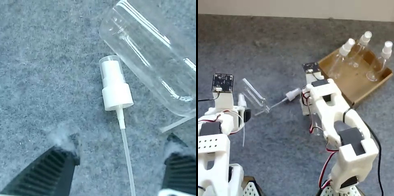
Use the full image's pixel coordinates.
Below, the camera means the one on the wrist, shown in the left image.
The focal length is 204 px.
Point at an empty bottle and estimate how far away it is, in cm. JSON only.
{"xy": [159, 68], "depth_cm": 17.4}
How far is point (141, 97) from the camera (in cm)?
17.3
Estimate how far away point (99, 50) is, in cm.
18.3
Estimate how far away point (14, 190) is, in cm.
8.5
